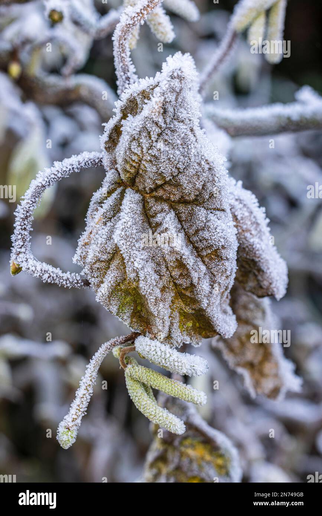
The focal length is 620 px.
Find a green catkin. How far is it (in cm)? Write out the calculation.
Position in the image: (166, 384)
Opposite edges: (126, 368), (206, 401)
Span in the image = sqrt((206 - 126)^2 + (401 - 368)^2) = 87 px
Physical span ≈ 2.2 cm
Depth = focal length * physical span / span in the image = 620 * 2.2 / 87 = 15.7 cm
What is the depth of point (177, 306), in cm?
15.9
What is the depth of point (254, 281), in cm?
17.5
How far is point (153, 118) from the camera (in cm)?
13.7
